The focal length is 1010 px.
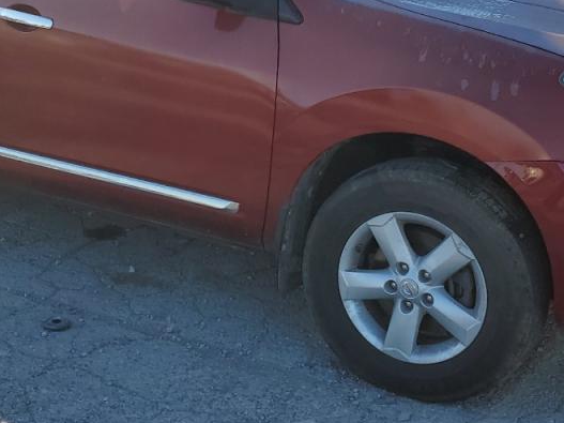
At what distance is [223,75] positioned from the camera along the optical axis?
131 inches

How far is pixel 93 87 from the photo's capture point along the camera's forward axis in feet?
11.7

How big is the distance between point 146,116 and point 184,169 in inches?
9.2

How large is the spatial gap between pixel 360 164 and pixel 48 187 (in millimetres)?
1244

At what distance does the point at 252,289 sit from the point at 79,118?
1021 millimetres

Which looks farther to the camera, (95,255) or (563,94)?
(95,255)

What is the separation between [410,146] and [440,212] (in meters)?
0.30

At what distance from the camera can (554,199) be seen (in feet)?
9.74

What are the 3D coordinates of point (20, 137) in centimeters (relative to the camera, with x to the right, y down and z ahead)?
(-100, -28, 381)

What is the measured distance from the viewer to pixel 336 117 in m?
3.21

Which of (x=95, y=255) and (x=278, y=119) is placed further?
(x=95, y=255)

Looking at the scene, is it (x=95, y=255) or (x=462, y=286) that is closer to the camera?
(x=462, y=286)

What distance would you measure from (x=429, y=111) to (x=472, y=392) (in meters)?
0.89

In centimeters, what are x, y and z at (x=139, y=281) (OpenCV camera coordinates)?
(-58, 28, 413)

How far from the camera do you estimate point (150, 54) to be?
11.3 feet

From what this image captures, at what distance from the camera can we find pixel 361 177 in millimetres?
3231

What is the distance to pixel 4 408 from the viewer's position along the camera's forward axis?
123 inches

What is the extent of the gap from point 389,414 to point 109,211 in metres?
1.29

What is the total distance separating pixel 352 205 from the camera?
321 cm

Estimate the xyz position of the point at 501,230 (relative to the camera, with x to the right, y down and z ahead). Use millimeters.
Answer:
(651, 55, 3019)

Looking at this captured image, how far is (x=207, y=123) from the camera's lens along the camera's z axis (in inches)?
134
